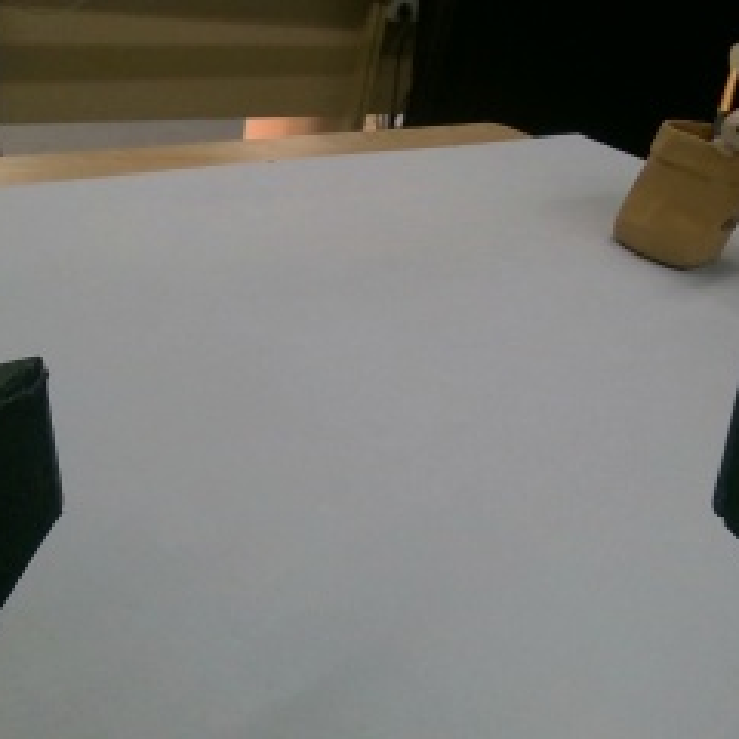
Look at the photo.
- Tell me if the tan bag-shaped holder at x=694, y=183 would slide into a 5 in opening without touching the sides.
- yes
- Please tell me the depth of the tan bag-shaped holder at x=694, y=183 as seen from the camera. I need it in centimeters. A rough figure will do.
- Approximately 41 cm.
